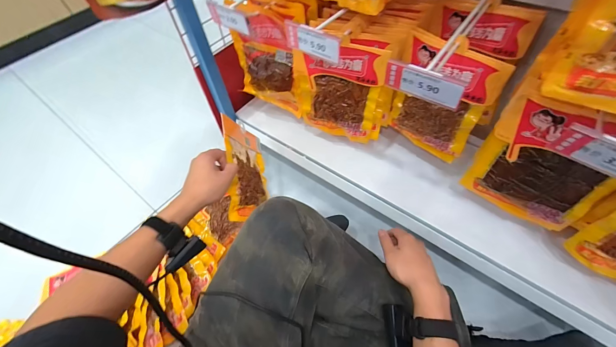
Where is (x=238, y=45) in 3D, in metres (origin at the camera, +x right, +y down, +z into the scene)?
(-0.161, -0.296, 0.646)

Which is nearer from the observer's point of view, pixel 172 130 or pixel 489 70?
pixel 489 70

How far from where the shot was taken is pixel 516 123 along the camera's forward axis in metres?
0.41

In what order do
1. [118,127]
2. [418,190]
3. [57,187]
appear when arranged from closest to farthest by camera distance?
1. [418,190]
2. [57,187]
3. [118,127]

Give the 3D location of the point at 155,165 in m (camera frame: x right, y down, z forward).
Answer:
(-0.661, -0.035, 1.205)

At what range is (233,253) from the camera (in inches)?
18.45

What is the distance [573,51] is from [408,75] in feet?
0.50

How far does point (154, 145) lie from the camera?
1210 mm

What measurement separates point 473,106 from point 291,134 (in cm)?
43.0

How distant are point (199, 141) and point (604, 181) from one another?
129.3 cm

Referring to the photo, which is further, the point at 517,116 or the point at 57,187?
the point at 57,187

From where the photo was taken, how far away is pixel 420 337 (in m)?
0.39

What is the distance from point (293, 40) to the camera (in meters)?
0.44

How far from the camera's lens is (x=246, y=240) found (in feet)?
1.53

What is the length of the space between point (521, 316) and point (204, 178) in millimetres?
713

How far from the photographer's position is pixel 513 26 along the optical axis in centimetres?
50.1

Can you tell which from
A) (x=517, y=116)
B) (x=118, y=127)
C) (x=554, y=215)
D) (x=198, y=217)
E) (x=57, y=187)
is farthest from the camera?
(x=118, y=127)

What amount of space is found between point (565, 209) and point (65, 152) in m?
1.49

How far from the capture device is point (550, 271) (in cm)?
53.1

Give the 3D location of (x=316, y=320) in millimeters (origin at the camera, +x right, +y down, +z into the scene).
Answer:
(16, 266, 504)

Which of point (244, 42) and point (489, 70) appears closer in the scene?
point (489, 70)

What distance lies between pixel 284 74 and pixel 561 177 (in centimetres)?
54.6

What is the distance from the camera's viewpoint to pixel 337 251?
481mm
